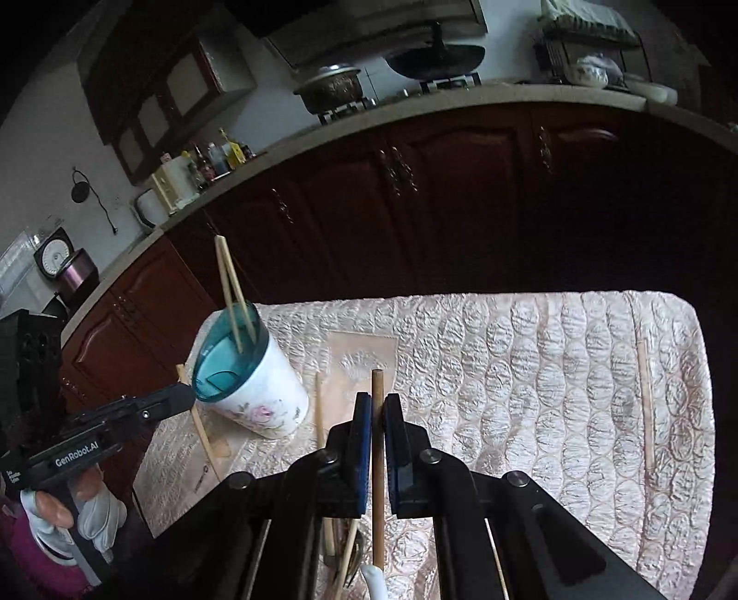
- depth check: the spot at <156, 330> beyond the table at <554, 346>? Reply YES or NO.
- YES.
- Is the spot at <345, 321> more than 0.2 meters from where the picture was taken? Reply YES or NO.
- YES.
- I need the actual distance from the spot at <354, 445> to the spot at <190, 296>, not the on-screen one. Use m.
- 1.563 meters.
